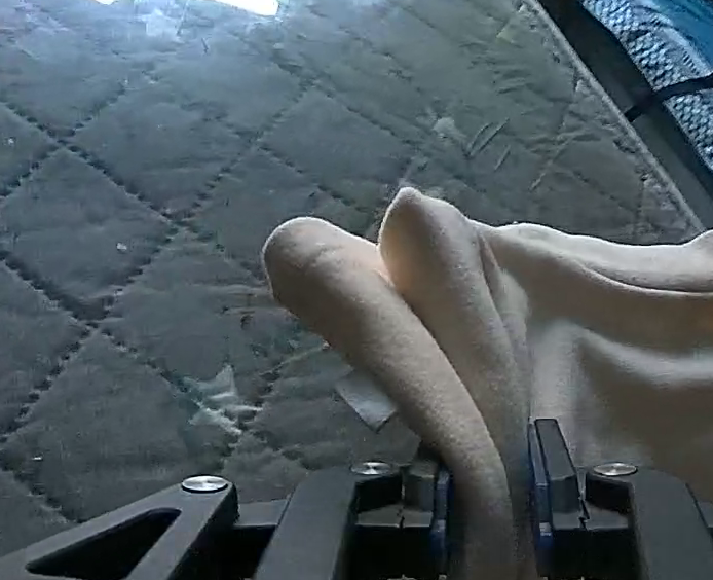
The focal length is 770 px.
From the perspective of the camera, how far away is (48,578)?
7.4 cm

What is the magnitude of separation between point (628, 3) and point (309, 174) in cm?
133.8

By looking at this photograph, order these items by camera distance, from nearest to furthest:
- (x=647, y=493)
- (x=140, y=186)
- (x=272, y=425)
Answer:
(x=647, y=493) → (x=272, y=425) → (x=140, y=186)

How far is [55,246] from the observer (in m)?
0.237

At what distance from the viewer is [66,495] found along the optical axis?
192 mm

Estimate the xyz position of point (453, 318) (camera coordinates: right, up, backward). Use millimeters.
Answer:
(19, -5, -147)

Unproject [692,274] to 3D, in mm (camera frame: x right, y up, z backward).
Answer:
(103, 4, -219)

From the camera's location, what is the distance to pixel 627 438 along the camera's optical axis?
0.196 meters

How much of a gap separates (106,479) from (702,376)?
0.560ft

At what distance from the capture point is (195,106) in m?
0.299

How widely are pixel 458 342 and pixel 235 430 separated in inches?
3.94

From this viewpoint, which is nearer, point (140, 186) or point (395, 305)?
point (395, 305)

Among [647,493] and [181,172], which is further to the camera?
[181,172]

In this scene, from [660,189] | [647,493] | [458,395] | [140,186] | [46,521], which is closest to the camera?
[647,493]

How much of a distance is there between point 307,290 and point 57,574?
0.263 ft

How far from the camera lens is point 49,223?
24.1cm

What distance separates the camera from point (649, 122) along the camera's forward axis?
1.343m

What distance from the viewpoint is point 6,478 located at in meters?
0.188

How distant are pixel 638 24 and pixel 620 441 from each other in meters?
1.378

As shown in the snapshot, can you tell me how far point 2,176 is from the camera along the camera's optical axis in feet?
0.803

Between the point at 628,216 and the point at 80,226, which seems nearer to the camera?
the point at 80,226

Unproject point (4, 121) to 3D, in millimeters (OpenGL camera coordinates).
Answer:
(-133, 59, -258)

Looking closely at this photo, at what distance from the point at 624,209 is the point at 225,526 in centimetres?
31.6
